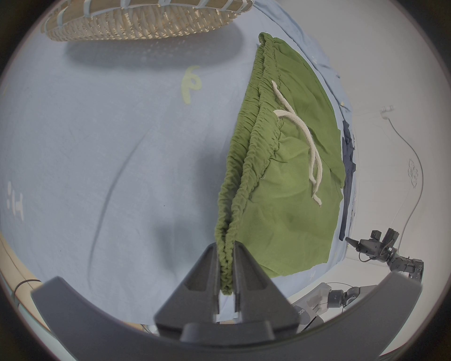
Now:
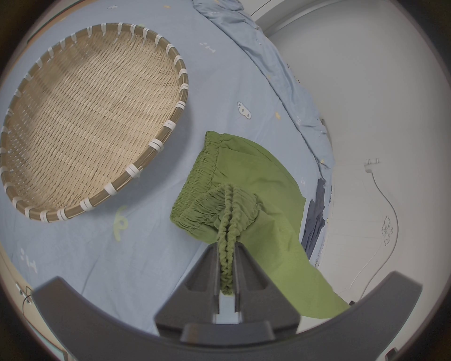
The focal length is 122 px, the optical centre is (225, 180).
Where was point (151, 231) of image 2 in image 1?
[231, 97]
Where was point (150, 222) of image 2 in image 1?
[229, 88]
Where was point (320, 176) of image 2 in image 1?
[343, 119]
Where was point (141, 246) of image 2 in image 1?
[220, 114]
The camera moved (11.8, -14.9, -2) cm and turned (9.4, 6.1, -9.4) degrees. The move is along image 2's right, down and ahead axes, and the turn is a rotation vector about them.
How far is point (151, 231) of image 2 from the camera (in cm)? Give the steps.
Same point in image 1: (231, 97)
Lens distortion: too large to triangulate
Estimated depth ~ 15.8 cm
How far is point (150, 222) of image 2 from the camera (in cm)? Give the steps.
Same point in image 1: (229, 88)
Lens distortion: too large to triangulate
Estimated depth ~ 15.9 cm
